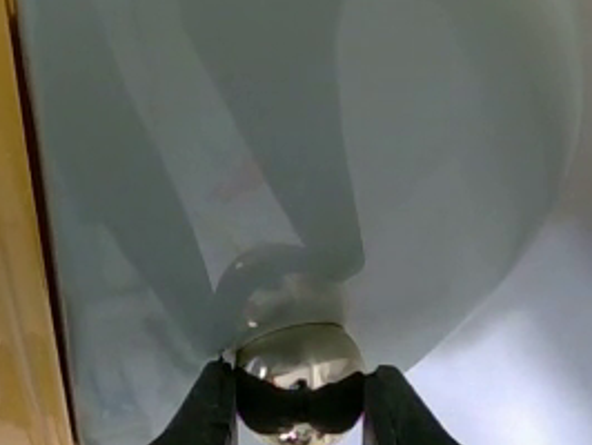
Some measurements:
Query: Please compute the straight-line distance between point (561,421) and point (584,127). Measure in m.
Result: ~0.062m
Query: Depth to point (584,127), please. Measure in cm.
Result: ~15.8cm
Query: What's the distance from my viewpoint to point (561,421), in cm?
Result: ~17.8cm
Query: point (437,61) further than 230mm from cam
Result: no
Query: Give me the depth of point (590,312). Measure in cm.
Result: ~16.4cm
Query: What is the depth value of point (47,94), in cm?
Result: ~9.1cm
